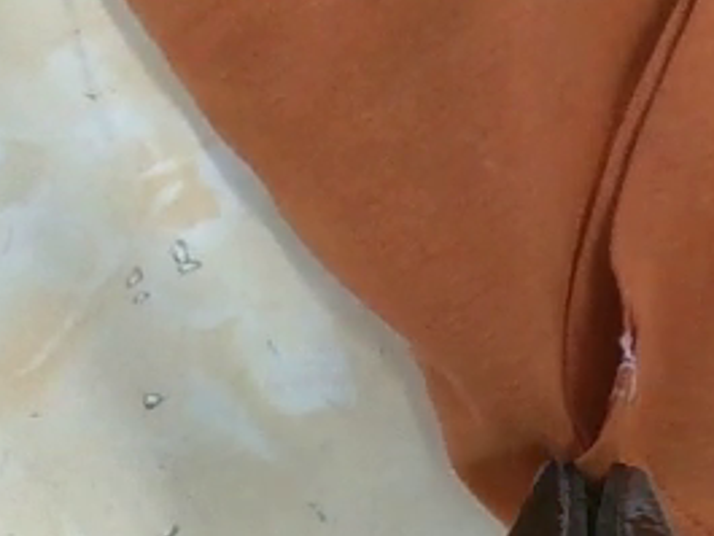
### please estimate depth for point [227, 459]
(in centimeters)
Looks like 15.9 cm.

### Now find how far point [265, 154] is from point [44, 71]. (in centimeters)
Roughly 3.0 cm.

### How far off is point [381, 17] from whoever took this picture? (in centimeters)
About 15.3 cm from the camera.

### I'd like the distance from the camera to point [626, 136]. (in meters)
Around 0.149 m.

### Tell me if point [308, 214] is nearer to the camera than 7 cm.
no

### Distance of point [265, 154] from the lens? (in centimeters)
Depth: 15.4 cm.

